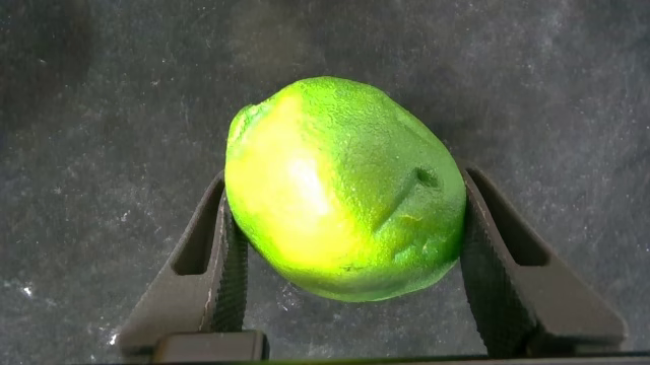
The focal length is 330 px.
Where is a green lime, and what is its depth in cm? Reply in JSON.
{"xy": [345, 188], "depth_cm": 7.5}
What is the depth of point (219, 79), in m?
0.120
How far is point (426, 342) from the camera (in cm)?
15.4
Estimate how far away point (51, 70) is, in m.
0.110
